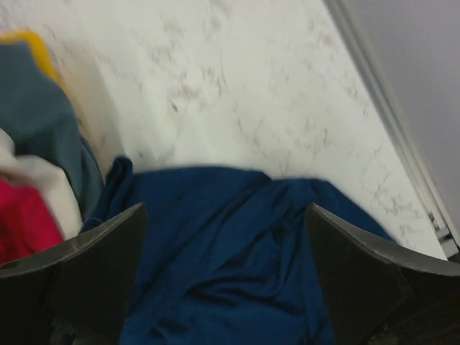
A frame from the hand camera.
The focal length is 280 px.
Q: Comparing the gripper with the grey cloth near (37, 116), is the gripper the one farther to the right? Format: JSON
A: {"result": true}
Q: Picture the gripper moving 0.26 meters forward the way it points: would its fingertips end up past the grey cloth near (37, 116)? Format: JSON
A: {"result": true}
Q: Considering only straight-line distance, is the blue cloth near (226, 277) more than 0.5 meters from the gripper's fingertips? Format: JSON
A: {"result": false}
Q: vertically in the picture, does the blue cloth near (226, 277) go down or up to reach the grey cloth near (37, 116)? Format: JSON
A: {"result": "up"}
